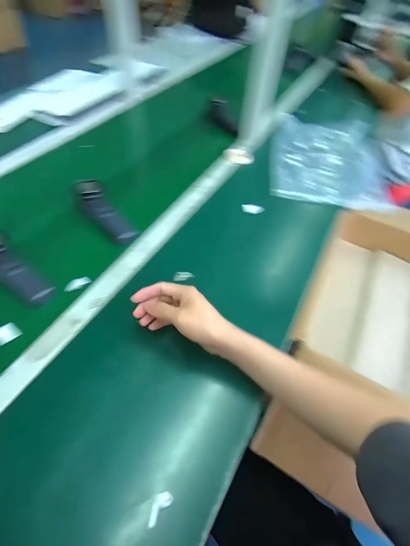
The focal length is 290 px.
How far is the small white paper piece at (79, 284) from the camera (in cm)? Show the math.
Endpoints: (64, 288), (91, 282)
Real size ≈ 5.0 cm
Apparent size = sqrt((91 - 64)^2 + (288 - 282)^2) = 28 px
Depth = focal length * real size / apparent size = 290 * 5.0 / 28 = 51.8 cm
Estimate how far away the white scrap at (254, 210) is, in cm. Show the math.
Endpoints: (241, 207), (264, 210)
Real size ≈ 5.5 cm
Apparent size = sqrt((264 - 241)^2 + (210 - 207)^2) = 23 px
Depth = focal length * real size / apparent size = 290 * 5.5 / 23 = 69.3 cm
